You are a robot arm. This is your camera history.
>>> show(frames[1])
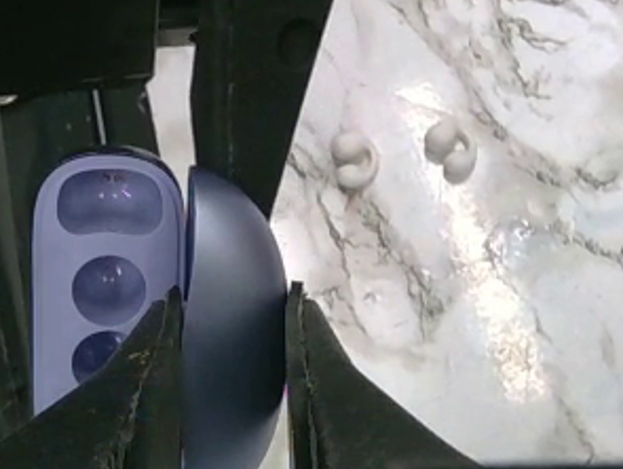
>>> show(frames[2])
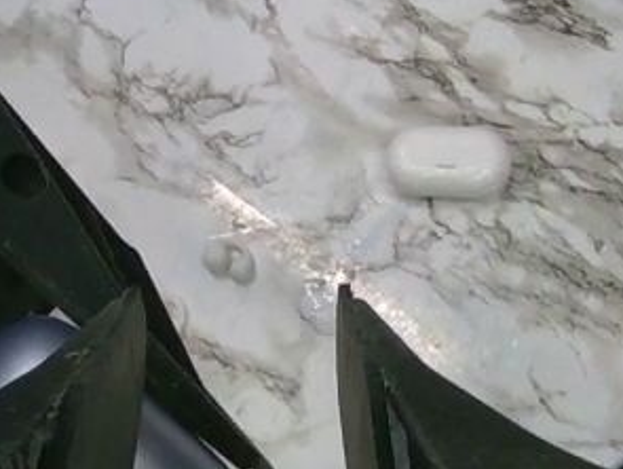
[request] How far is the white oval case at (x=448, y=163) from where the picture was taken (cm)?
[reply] roughly 44.6 cm
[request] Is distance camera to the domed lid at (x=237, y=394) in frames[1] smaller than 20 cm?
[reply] yes
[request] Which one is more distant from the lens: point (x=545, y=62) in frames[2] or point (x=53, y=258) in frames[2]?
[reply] point (x=545, y=62) in frames[2]
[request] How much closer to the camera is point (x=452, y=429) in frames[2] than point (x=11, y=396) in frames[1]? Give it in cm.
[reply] 7.3 cm
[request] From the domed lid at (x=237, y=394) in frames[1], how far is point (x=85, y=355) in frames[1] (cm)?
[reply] roughly 3.3 cm
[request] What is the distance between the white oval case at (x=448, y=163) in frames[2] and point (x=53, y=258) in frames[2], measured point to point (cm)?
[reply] roughly 31.2 cm
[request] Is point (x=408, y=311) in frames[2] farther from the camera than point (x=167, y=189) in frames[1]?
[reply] yes
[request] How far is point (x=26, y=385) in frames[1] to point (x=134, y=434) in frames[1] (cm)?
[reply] roughly 8.3 cm
